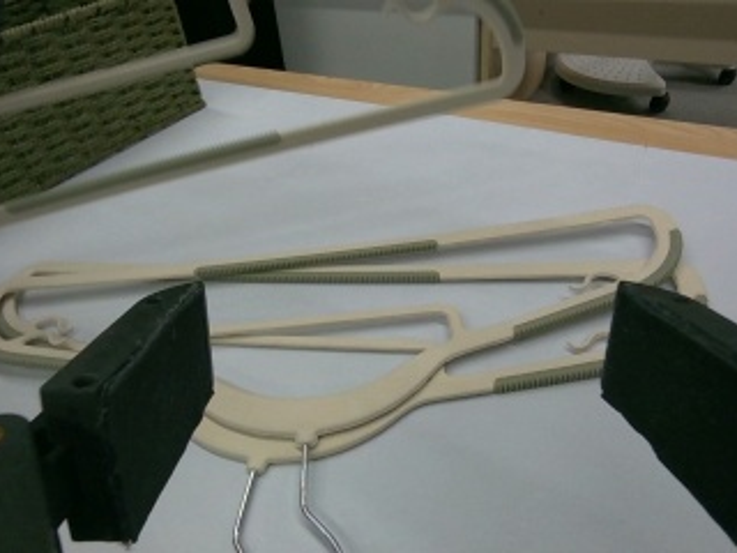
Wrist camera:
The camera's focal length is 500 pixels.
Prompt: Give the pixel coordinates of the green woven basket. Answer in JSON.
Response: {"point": [26, 127]}

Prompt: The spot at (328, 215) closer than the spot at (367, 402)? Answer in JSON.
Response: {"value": false}

